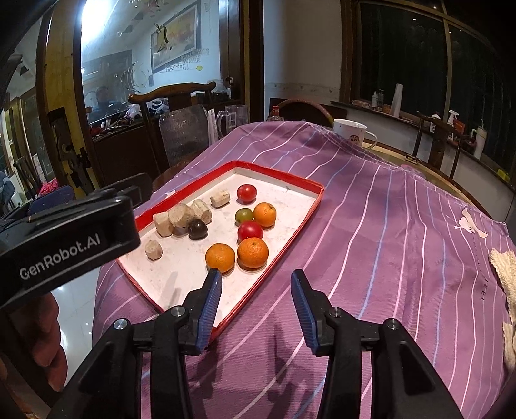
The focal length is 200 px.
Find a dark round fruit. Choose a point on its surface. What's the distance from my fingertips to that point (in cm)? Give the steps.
Where the fingertips would meet: at (256, 277), depth ≈ 12.9 cm
Dark round fruit: at (197, 228), depth ≈ 26.1 cm
Forward = object depth - fingertip depth = 26.1 - 12.9 = 13.2 cm
Right of the fingertips ≈ -7.9 cm
Down from the fingertips ≈ -2.8 cm
Distance = √(forward² + right² + down²) = √(13.2² + (-7.9)² + (-2.8)²) = 15.6 cm
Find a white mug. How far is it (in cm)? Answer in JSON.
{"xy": [350, 134], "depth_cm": 46.7}
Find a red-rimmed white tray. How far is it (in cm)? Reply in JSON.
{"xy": [317, 200], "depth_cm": 28.9}
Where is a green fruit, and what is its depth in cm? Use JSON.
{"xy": [244, 214], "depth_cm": 28.0}
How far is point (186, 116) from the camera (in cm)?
69.6
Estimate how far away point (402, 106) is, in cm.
104.4
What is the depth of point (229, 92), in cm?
138.3
